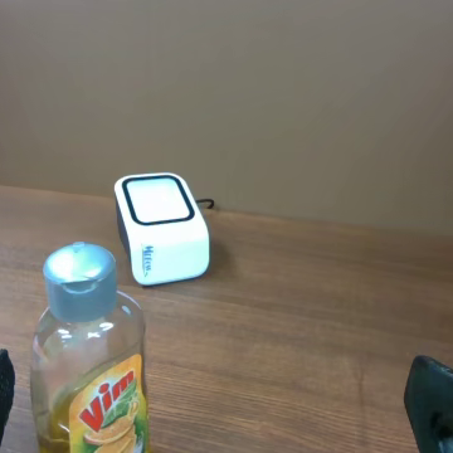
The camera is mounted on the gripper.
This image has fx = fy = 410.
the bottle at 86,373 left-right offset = Left 57 mm.
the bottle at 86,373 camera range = 188 mm.
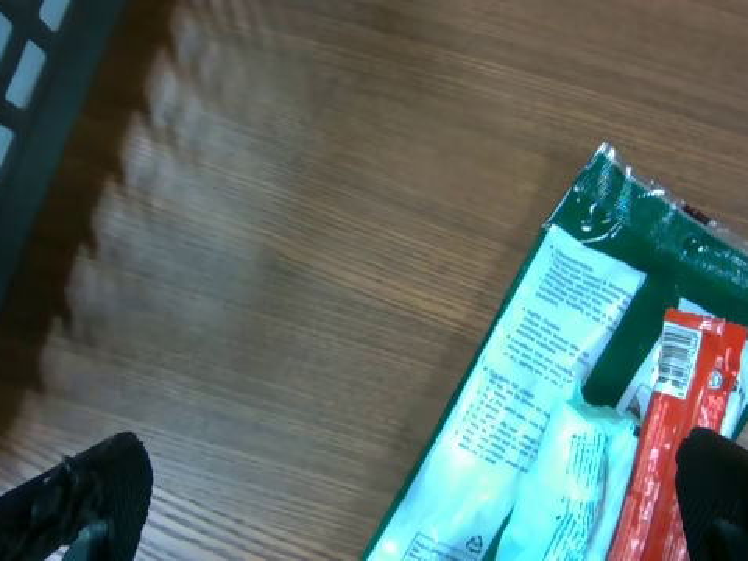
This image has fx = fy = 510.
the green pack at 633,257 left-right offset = Right 109 mm.
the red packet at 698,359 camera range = 218 mm.
